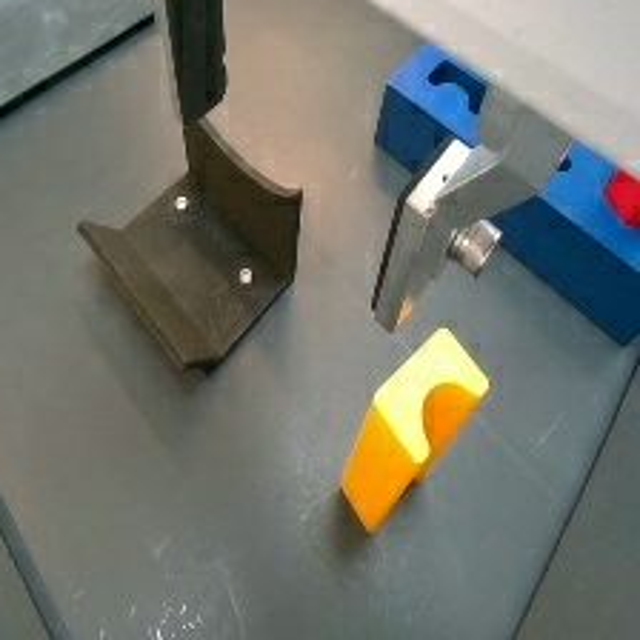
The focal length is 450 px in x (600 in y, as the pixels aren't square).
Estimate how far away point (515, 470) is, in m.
0.283
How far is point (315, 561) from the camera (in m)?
0.259
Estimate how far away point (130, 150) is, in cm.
40.4
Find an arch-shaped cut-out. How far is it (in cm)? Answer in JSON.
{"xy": [418, 412], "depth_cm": 19.4}
